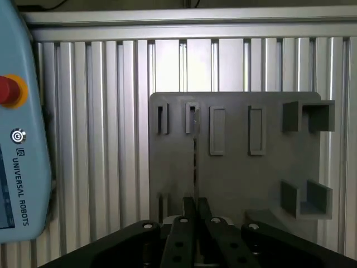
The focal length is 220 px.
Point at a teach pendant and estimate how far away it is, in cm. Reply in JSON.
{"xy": [17, 140], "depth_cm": 24.2}
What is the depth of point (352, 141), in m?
0.271
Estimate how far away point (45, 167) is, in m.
0.248
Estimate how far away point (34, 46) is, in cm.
27.6
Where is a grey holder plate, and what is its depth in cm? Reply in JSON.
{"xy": [240, 179], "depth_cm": 26.7}
